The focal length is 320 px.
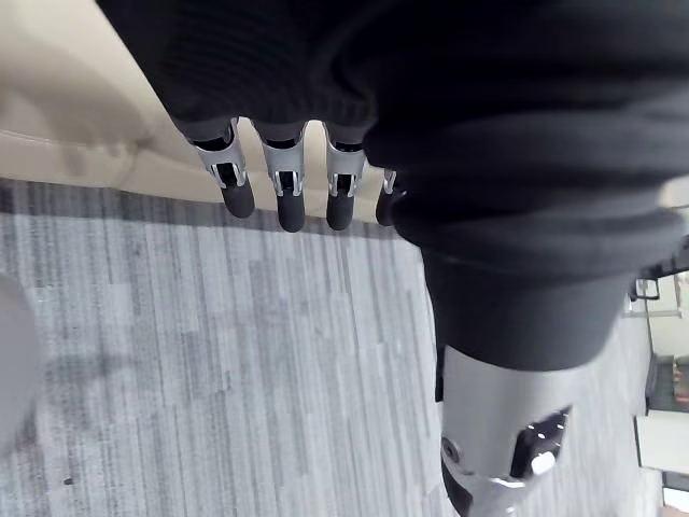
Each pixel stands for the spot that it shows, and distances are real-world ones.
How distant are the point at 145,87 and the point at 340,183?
0.311 m

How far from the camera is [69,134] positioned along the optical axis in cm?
38.2

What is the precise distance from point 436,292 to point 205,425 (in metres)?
0.715

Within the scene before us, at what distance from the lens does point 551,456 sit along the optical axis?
69mm

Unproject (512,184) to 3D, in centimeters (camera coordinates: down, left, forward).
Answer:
(-1.2, -2.4, 4.8)

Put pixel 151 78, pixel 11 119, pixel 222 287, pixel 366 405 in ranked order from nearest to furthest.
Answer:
pixel 151 78
pixel 11 119
pixel 222 287
pixel 366 405

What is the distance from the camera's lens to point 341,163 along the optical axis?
0.132 meters

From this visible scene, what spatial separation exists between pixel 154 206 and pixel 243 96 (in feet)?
2.156

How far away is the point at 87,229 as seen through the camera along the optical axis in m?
0.535

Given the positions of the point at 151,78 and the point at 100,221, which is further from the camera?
the point at 100,221

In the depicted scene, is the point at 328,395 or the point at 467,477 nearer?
the point at 467,477

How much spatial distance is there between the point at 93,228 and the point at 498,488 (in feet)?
2.200

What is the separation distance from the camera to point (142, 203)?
60.4 cm

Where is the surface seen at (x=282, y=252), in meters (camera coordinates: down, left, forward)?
(-0.040, 0.180, 0.826)

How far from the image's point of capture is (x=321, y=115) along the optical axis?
77 millimetres

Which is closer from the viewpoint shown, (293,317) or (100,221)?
(100,221)

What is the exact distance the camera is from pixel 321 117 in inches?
3.10

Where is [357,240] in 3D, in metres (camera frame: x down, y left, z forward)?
(-0.086, -0.014, 1.013)

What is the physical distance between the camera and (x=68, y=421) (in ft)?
1.602

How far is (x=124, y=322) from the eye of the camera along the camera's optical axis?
56.4cm

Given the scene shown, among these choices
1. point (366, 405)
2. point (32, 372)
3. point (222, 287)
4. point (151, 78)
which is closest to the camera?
point (151, 78)

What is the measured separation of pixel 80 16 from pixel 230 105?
29.8 cm

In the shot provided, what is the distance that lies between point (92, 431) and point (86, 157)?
0.414 metres
